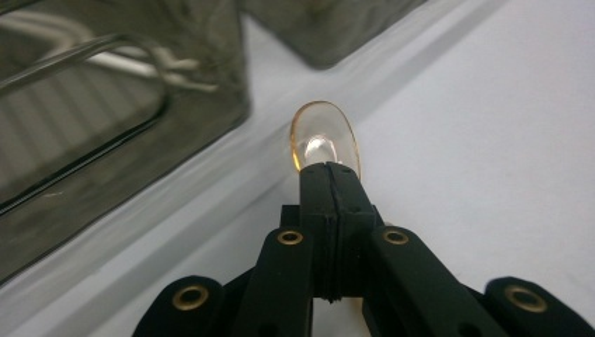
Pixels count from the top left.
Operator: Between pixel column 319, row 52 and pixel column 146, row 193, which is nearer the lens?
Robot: Pixel column 146, row 193.
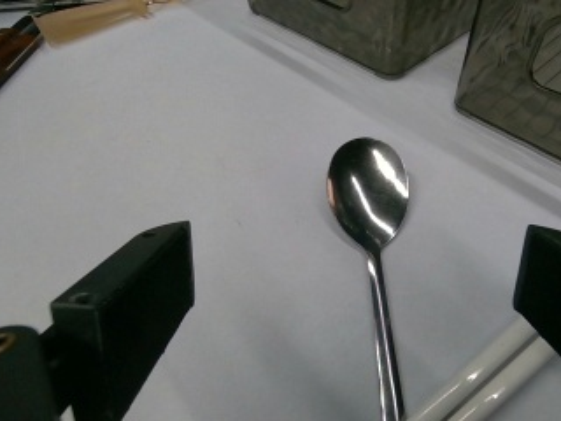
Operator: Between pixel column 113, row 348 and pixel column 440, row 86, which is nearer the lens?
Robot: Pixel column 113, row 348.
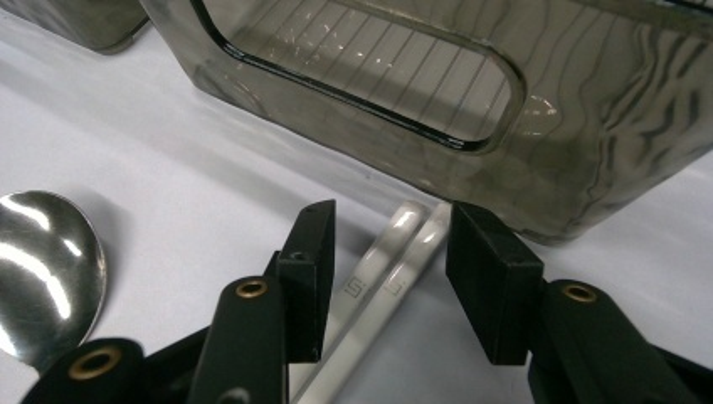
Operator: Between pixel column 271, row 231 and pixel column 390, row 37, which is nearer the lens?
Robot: Pixel column 271, row 231.
